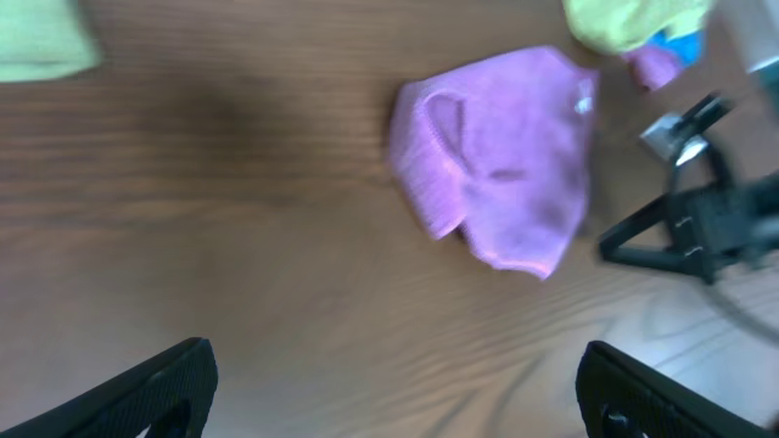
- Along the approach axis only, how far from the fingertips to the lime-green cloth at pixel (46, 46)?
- Approx. 18.3 centimeters.
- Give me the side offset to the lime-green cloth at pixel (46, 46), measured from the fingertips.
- Left 20.5 centimeters.
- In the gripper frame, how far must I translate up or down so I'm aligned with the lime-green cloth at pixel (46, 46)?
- Up 6.2 centimeters.
